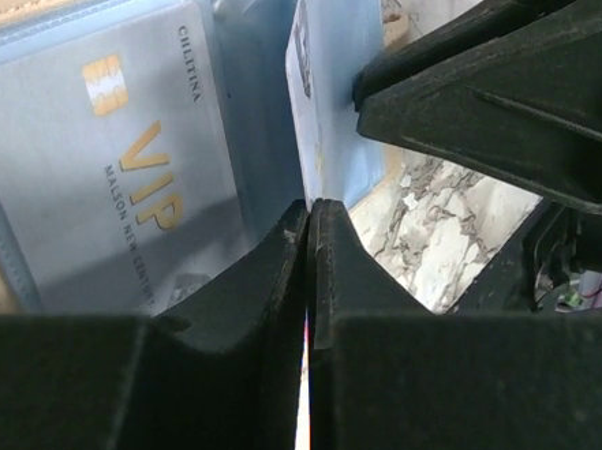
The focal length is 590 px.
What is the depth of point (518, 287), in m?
0.38
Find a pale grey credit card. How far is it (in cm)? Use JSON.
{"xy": [92, 113], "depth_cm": 12.4}
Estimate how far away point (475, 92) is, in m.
0.17
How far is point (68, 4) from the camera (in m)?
0.12
